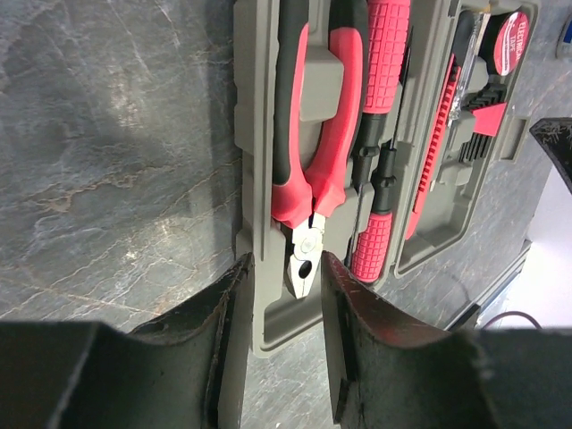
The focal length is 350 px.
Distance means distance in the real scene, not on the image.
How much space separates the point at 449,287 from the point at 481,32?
32.4 centimetres

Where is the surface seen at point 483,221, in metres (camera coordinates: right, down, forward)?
(0.241, 0.007, 0.437)

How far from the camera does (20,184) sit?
11.5 centimetres

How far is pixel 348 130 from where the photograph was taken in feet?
0.56

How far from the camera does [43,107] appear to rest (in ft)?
0.36

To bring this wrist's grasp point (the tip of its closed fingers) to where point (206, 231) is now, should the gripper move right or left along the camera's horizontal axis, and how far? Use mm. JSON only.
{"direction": "left", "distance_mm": 39}

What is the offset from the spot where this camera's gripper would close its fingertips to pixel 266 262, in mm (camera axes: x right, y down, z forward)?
(-10, 3, 24)

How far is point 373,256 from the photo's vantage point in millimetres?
239

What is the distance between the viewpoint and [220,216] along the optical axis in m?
0.17

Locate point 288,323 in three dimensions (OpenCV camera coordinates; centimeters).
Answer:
(-0.2, 6.7, 21.9)

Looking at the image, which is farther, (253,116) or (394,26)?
(394,26)

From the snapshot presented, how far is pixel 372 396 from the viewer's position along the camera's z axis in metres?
0.06

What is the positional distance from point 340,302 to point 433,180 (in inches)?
8.21

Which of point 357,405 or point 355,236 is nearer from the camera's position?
point 357,405

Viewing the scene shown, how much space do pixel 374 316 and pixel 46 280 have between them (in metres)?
0.12

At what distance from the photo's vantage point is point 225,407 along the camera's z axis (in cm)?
8.0

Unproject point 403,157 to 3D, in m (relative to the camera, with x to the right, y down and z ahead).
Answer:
(0.070, -0.036, 0.219)

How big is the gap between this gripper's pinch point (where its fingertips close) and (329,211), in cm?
4.9

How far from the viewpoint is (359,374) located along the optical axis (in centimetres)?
6.6

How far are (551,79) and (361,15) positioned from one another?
0.37 metres

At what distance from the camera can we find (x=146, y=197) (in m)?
0.14

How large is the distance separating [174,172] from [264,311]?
10.2 cm

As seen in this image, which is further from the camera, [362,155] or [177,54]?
[362,155]

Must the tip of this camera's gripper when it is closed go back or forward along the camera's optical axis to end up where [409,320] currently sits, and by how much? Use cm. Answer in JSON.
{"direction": "back", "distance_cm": 7.1}

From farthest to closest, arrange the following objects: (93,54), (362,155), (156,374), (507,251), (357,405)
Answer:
(507,251) > (362,155) > (93,54) > (357,405) > (156,374)

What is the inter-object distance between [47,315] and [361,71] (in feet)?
0.55

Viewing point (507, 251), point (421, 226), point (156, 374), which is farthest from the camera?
point (507, 251)
